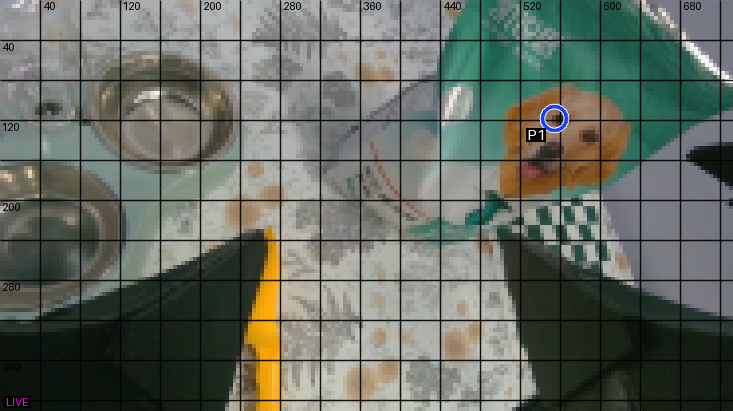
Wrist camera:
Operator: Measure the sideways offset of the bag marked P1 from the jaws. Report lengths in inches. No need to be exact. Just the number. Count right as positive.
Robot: 6
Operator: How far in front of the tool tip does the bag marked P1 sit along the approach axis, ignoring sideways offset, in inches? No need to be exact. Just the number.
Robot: 8
